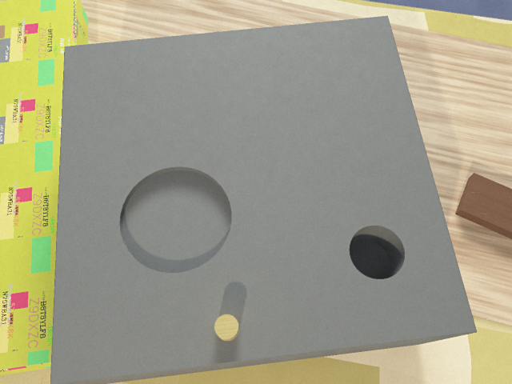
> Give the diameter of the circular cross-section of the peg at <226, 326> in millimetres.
Around 10 mm
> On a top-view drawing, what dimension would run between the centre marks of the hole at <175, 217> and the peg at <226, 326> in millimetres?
Around 56 mm
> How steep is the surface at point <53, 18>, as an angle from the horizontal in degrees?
Around 0°
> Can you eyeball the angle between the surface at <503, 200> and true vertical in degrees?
Around 90°
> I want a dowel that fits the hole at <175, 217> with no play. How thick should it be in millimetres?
Around 52 mm
